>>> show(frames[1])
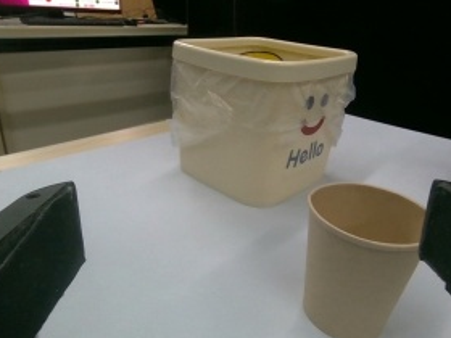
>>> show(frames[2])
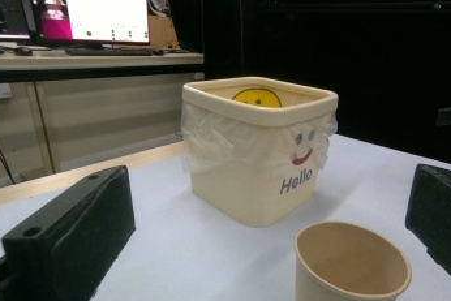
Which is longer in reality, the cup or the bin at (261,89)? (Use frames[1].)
The bin
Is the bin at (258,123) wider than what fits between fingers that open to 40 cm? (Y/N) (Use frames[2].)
N
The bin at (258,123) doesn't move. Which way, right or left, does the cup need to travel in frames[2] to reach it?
Left
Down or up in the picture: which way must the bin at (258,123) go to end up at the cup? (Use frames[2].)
Down
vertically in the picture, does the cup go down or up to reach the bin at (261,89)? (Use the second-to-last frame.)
Up
